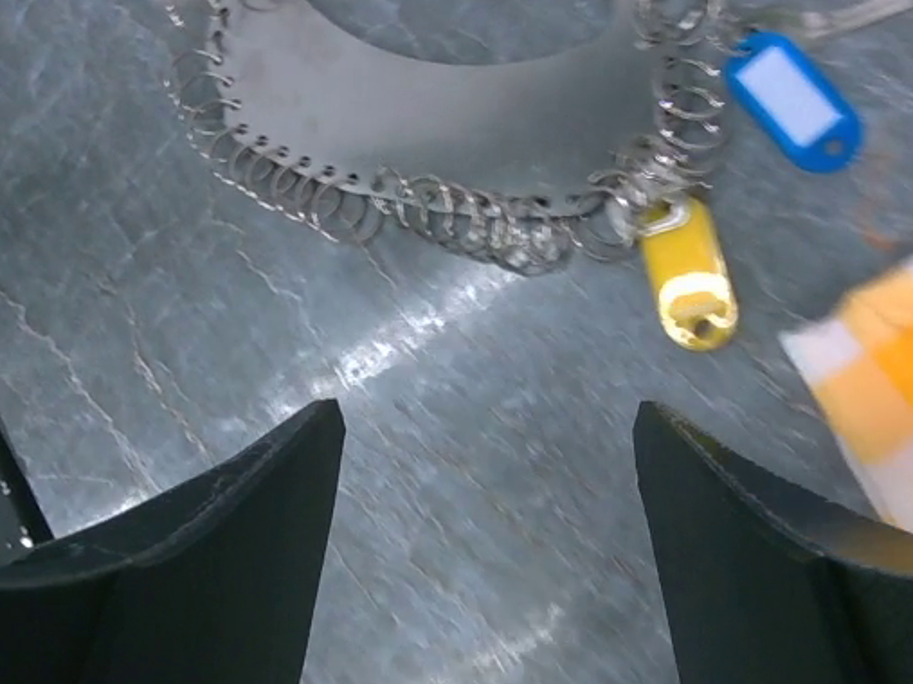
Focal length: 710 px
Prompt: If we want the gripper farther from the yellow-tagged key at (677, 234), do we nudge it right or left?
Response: Left

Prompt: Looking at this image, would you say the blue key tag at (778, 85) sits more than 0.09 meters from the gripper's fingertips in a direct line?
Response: Yes

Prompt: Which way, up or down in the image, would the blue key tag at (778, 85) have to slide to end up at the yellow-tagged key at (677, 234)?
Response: Down

